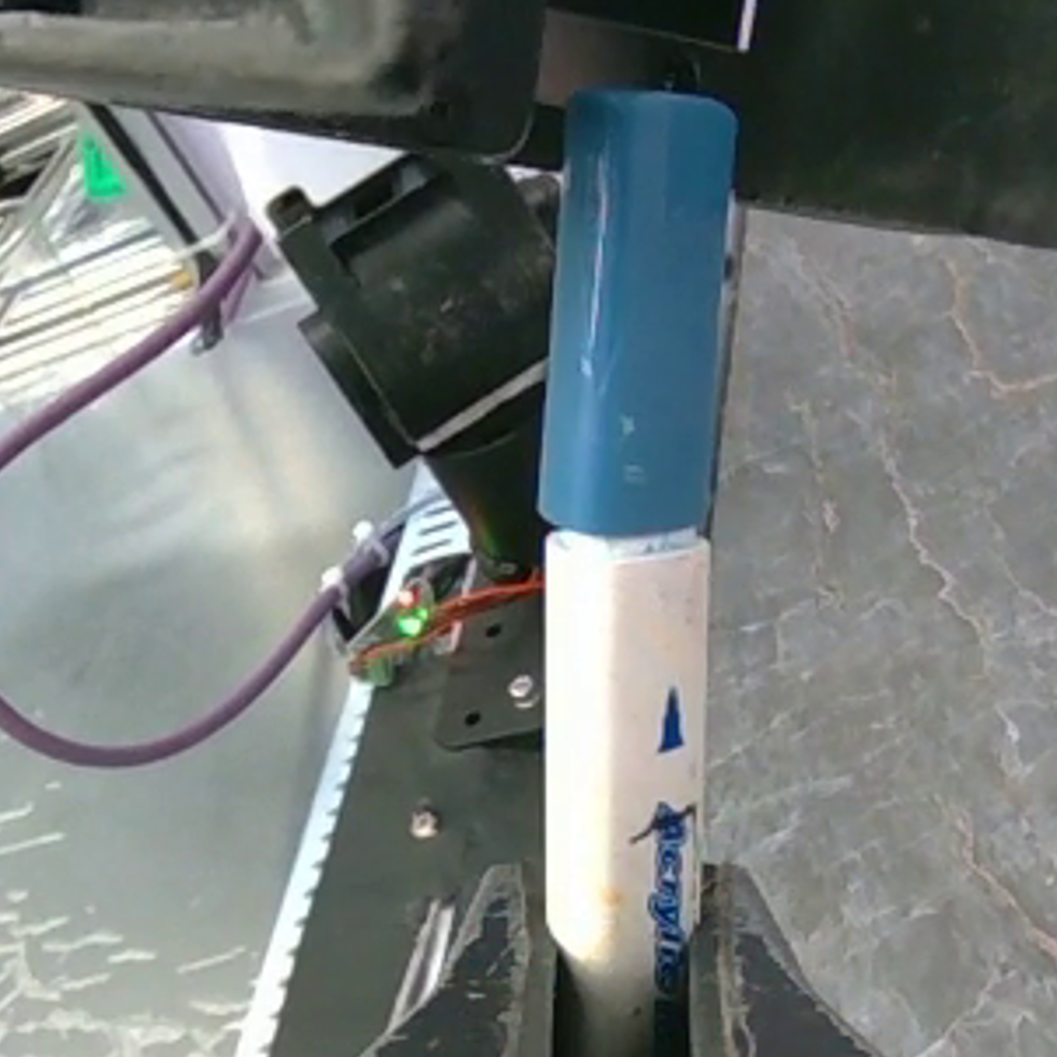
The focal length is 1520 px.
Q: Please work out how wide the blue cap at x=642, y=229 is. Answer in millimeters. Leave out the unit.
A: 12
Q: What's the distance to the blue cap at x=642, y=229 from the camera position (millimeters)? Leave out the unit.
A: 102
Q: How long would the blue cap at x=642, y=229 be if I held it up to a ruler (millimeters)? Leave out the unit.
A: 30
